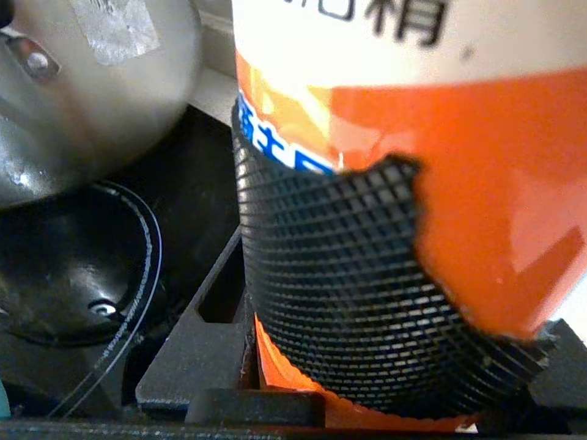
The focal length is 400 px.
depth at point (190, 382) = 3.1 inches
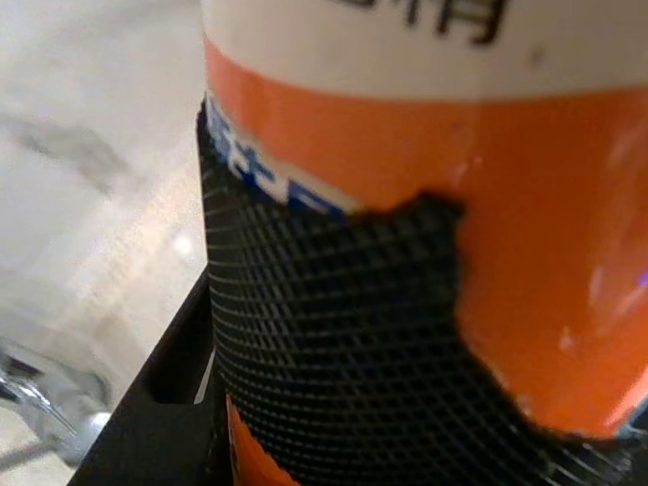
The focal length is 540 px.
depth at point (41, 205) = 15.6 inches
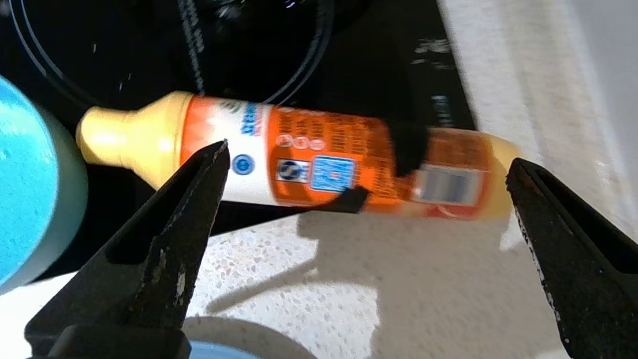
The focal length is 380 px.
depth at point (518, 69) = 11.1 inches
